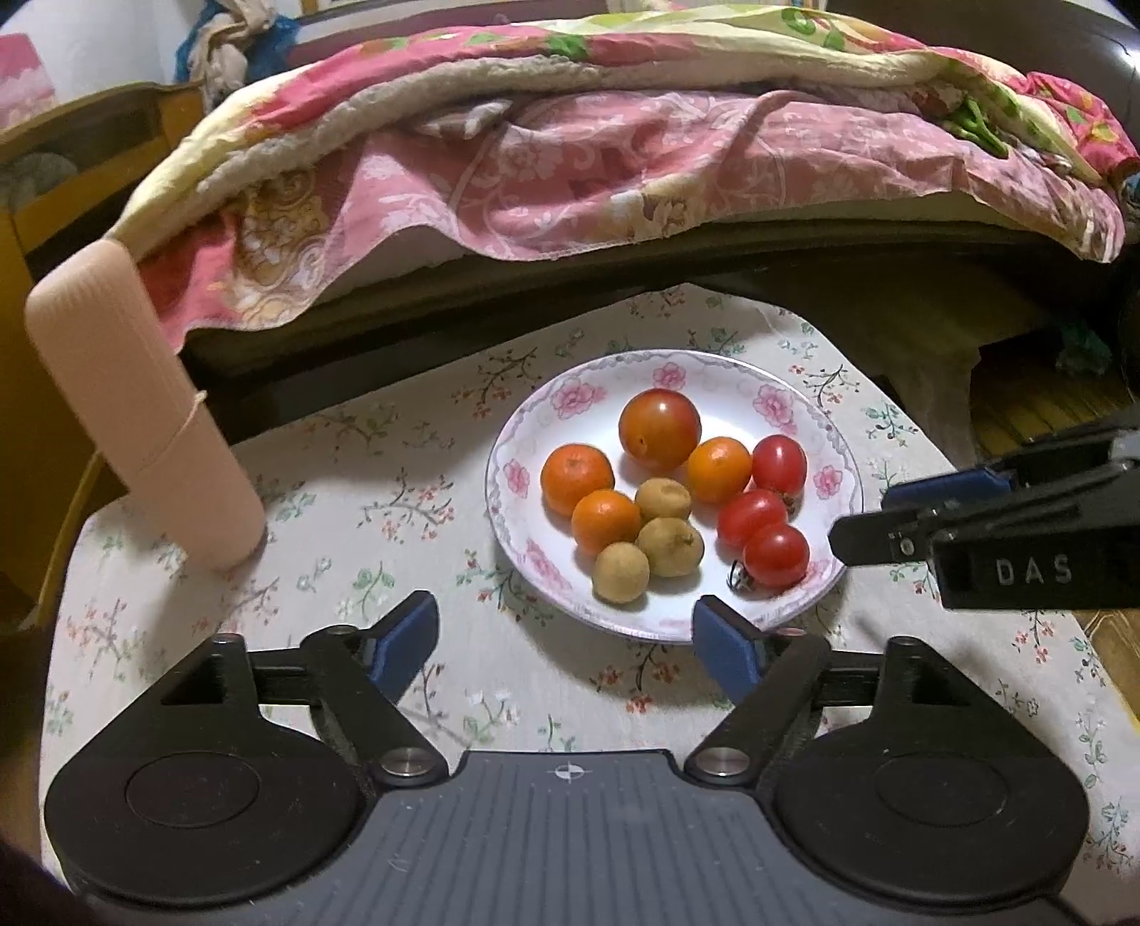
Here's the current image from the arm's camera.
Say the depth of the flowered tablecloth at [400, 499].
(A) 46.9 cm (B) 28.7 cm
(B)
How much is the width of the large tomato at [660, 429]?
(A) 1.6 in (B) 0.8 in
(A)
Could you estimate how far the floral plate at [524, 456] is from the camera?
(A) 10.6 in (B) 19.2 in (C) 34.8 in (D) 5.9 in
(A)
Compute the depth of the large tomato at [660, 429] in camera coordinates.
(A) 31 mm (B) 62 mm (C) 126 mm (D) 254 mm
(D)
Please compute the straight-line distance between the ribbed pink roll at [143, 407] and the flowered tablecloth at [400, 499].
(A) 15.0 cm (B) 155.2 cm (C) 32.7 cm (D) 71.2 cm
(A)
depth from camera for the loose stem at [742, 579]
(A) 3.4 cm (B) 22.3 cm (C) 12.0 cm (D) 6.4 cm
(B)
